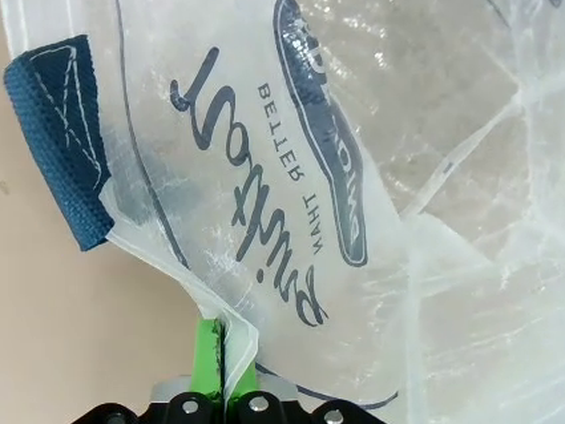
(1) I need to know which of the spot at (81, 411) and the spot at (479, 25) is farther from the camera.
Solution: spot at (81, 411)
(2) Determine whether the spot at (181, 313) is located at a distance greater than 80 cm from the camera.
Solution: No
(3) Q: distance between the spot at (532, 144) and the spot at (310, 8)? Measure in cm.
Solution: 19.8
(4) Along the viewing direction, how far away is the spot at (399, 45)? Measure in cm.
Solution: 32.2
(5) Could you estimate how far the spot at (310, 8) is from the camera? Measure in cm.
Solution: 31.0
(6) Measure the spot at (181, 313) to the spot at (81, 411), straight line. Measure in cm.
Solution: 13.5
